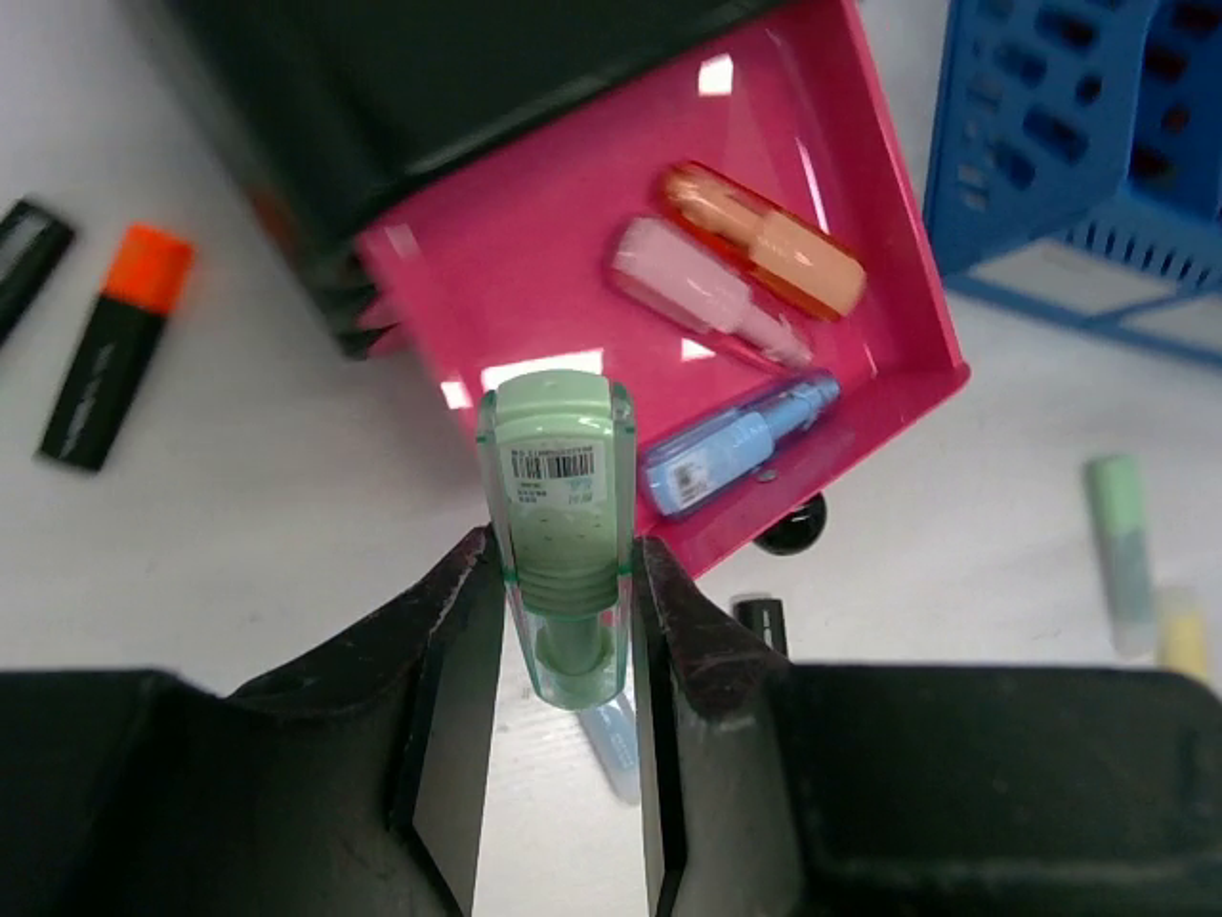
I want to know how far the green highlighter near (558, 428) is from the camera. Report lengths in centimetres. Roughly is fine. roughly 12 cm
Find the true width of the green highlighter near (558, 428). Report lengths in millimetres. roughly 25 mm
